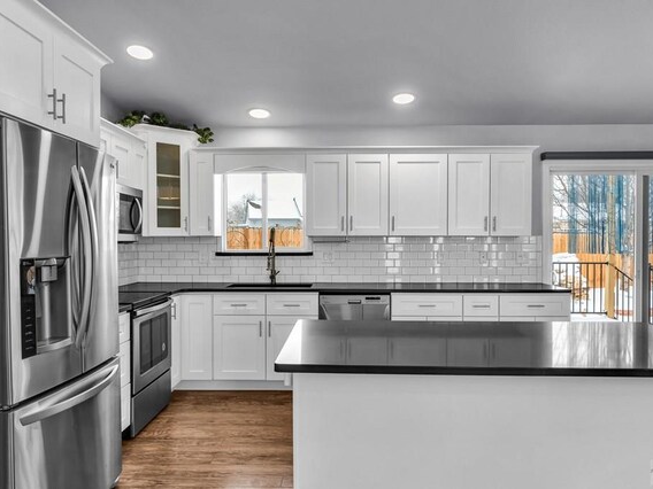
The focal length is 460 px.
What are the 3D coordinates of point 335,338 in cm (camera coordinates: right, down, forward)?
(4, 38, 187)

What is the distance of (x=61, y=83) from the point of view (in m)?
2.13

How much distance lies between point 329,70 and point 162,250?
7.69ft

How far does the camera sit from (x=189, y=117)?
434 cm

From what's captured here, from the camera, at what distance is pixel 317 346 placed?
1736 millimetres

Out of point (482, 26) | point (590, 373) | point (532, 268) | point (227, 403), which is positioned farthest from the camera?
point (532, 268)

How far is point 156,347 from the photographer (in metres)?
3.39

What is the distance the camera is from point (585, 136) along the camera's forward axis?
439cm

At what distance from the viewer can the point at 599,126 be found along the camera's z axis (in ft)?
14.3

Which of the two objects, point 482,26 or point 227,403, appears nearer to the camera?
point 482,26

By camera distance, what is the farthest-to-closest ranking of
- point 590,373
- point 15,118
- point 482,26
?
point 482,26 → point 15,118 → point 590,373

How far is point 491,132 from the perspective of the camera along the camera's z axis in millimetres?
4461

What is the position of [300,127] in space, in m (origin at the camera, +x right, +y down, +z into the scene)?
(-0.26, -1.16, 4.52)

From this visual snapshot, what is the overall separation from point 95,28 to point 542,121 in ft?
12.7

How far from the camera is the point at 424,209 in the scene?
13.7 feet

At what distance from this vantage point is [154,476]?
2520mm

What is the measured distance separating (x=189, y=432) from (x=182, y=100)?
275 centimetres

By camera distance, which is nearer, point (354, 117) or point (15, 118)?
point (15, 118)

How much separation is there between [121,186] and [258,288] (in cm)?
136

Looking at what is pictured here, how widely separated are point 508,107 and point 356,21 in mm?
1799

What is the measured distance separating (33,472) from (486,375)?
1749 millimetres

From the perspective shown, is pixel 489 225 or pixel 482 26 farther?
pixel 489 225

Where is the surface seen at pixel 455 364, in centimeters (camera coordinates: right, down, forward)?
(43, 40, 151)
